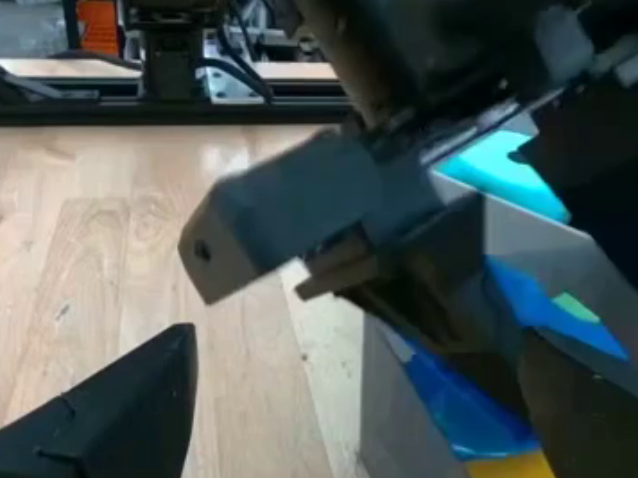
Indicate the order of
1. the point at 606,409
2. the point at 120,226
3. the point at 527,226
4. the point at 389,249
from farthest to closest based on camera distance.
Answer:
the point at 120,226 → the point at 527,226 → the point at 389,249 → the point at 606,409

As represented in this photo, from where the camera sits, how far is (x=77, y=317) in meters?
0.312

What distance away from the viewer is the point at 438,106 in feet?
0.475

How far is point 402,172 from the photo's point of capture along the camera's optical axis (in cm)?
12.8

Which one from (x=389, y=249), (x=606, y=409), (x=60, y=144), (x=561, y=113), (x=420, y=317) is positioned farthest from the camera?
(x=60, y=144)

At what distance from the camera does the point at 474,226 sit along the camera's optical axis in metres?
0.131

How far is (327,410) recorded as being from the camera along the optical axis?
0.275 meters

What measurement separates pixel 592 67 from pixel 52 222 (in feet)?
1.103

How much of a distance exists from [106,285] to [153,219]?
7.6cm

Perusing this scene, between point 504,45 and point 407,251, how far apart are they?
5.7 centimetres

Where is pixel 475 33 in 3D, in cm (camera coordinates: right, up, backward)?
(3.7, 4.8, -13.7)

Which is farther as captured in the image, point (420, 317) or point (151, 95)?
point (151, 95)

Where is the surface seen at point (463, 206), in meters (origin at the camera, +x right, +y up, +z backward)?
(0.031, 0.007, -0.126)

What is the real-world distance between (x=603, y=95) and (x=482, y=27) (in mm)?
67

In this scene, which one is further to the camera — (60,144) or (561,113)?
(60,144)

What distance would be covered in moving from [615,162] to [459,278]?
0.084 m

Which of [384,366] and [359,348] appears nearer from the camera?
[384,366]

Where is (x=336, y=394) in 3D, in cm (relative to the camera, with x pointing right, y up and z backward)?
(0.8, -7.7, -28.4)

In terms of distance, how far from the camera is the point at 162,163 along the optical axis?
468 millimetres

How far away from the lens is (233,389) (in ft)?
0.919

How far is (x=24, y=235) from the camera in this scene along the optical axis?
370mm

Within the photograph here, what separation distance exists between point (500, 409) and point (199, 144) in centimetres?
39.2

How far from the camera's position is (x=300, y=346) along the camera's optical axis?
12.17 inches
